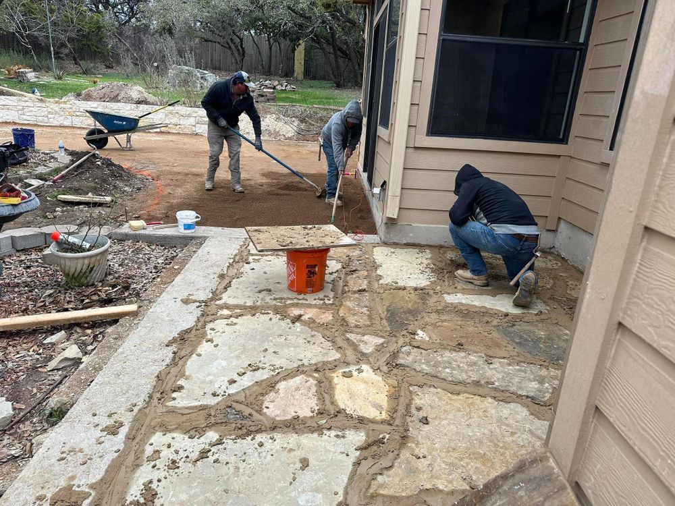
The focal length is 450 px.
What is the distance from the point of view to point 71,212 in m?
5.32

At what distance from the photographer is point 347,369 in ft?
8.32

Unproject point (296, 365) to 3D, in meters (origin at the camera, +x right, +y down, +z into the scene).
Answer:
(-0.23, 0.63, 2.54)

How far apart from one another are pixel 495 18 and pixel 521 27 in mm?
248

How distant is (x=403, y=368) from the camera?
2.60 m

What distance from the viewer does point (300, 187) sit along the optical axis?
7145 mm

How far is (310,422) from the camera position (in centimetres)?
211

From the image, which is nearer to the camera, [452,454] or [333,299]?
[452,454]

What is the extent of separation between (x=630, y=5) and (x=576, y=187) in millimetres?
1512

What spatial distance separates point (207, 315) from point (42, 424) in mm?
1090

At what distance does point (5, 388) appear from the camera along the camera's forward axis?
8.27ft

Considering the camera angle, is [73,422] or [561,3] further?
[561,3]

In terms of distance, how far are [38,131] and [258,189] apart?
28.9ft

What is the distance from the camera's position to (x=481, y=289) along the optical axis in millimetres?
3754

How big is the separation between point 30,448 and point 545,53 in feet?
15.6

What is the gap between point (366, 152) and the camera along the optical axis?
743 centimetres

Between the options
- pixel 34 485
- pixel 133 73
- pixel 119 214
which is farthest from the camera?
pixel 133 73

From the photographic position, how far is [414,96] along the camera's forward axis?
13.7 feet

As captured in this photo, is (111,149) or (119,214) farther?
(111,149)

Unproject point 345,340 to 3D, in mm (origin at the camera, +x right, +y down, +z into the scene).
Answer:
(53, 552, 2852)

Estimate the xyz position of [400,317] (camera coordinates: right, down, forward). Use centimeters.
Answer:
(45, 46, 322)

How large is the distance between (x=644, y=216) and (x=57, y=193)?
20.9ft

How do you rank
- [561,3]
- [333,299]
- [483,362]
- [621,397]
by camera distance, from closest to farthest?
[621,397] → [483,362] → [333,299] → [561,3]
